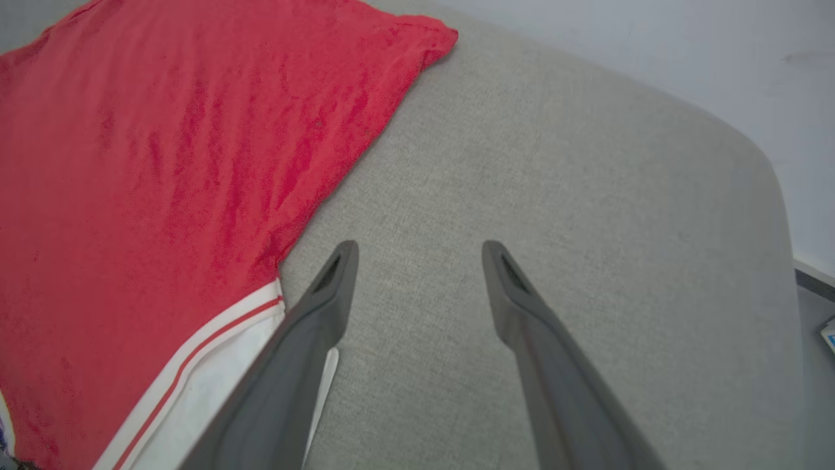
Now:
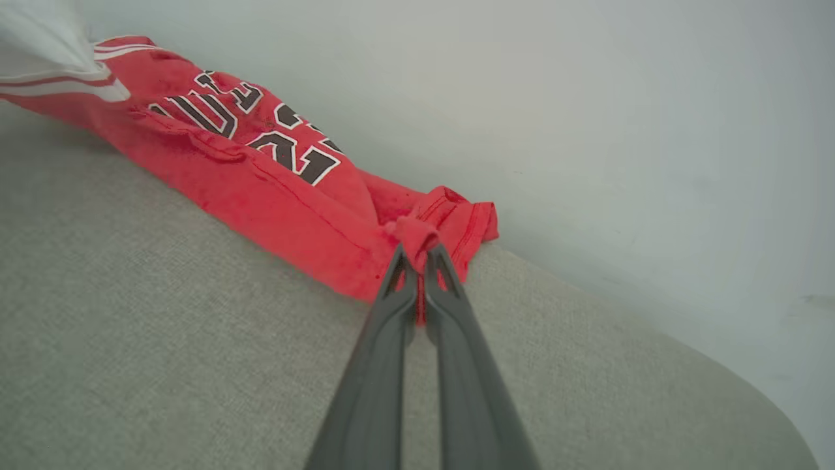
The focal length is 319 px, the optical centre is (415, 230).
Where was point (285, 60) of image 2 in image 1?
out of view
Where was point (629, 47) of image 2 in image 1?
out of view
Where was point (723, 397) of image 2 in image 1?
[708, 122]
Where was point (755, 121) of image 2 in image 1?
out of view
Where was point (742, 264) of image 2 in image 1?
[744, 36]
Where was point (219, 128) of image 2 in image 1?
out of view
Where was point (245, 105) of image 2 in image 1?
out of view
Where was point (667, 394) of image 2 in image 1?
[653, 108]
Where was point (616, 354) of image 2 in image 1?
[612, 84]
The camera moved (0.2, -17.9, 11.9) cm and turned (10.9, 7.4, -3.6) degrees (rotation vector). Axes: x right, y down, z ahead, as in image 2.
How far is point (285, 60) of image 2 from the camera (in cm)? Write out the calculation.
In image 1: out of view, so can't triangulate
Depth ≈ 42.7 cm
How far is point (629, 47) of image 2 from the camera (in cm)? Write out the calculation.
In image 1: out of view, so can't triangulate
Depth ≈ 27.0 cm
